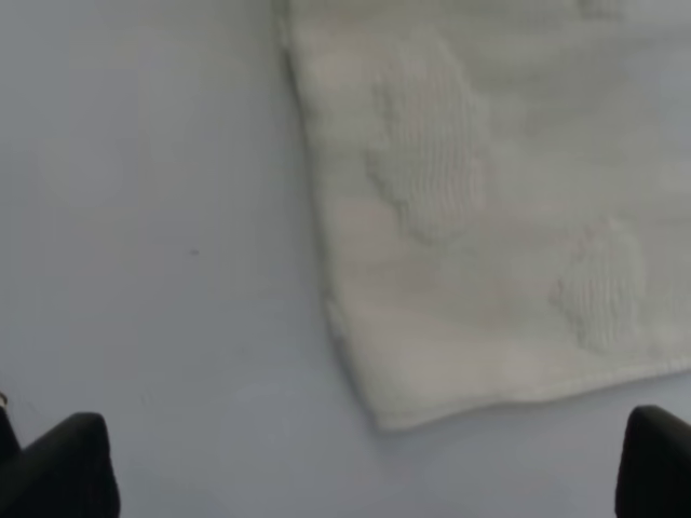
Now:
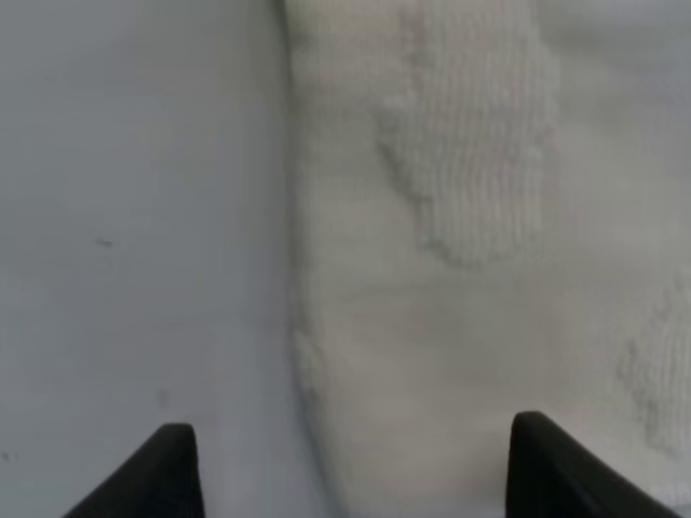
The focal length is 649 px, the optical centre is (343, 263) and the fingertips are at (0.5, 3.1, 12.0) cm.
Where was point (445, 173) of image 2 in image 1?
[414, 185]
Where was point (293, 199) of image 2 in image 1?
[314, 213]
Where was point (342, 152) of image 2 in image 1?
[344, 181]
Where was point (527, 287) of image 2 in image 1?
[479, 251]
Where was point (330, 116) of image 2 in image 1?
[334, 159]
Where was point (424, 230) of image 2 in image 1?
[404, 223]
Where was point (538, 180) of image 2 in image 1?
[479, 180]
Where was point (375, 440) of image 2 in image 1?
[388, 362]
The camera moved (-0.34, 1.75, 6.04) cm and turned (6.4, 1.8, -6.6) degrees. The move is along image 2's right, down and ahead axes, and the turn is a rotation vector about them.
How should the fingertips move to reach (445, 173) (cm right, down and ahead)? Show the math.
Same point in image 1: (414, 185)
Lens distortion: small
Corrected for the turn = (414, 185) rotated by (-6.4, -1.8, 6.6) degrees = (397, 265)
Shift in y = 265 - 173 = 92 px
Pixels from centre = 265 - 263 = 2 px
Depth = (focal length * move down - pixels from centre * move ahead) / shift = (649 * 1.75 - 2 * 6.04) / 92 = (1135.75 - 12.08) / 92 = 1123.67 / 92 = 12.2 cm
Right of the camera = (x - centre x) * depth / focal length = (445 - 343) * 12.2 / 649 = 1.9 cm
Down from the camera = (y - centre y) * depth / focal length = (173 - 263) * 12.2 / 649 = -1.7 cm
From the fingertips = (right, down, depth) - fingertips = (1.9, -1.7, 12.2) - (0.5, 3.1, 12.0) = (1.4, -4.8, 0.2) cm
Is that point where the fingertips would close? no
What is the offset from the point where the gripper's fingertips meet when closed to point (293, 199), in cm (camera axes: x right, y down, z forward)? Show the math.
Same point in image 1: (314, 213)
Lens distortion: small
Corrected for the turn = (314, 213) rotated by (-6.4, -1.8, 6.6) degrees = (295, 281)
Shift in y = 281 - 199 = 82 px
Pixels from centre = 281 - 263 = 18 px
Depth = (focal length * move down - pixels from centre * move ahead) / shift = (649 * 1.75 - 18 * 6.04) / 82 = (1135.75 - 108.72) / 82 = 1027.03 / 82 = 12.5 cm
Right of the camera = (x - centre x) * depth / focal length = (293 - 343) * 12.5 / 649 = -1.0 cm
Down from the camera = (y - centre y) * depth / focal length = (199 - 263) * 12.5 / 649 = -1.2 cm
From the fingertips = (right, down, depth) - fingertips = (-1.0, -1.2, 12.5) - (0.5, 3.1, 12.0) = (-1.5, -4.3, 0.5) cm
Is that point where the fingertips would close? no
